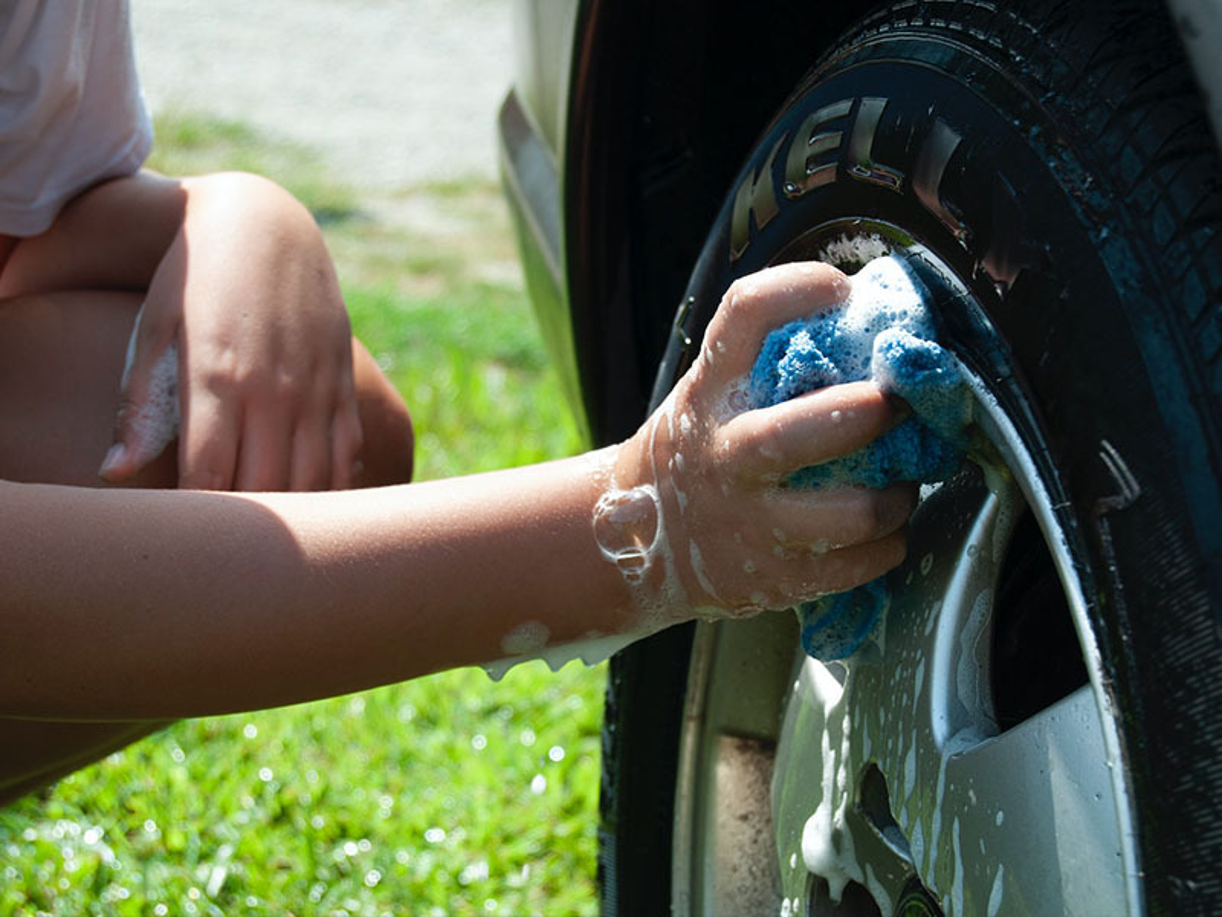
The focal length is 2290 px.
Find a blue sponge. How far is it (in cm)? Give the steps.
Pixel: (894, 456)
Edge pixels: (848, 654), (885, 257)
Apparent size = √((885 − 848)² + (654 − 257)²) = 399 px
Real size ≈ 12.5 cm
Depth = focal length × real size ÷ apparent size = 2290 × 12.5 ÷ 399 = 71.7 cm
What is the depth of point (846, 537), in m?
0.719
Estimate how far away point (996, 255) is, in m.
0.669
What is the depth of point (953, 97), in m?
0.699
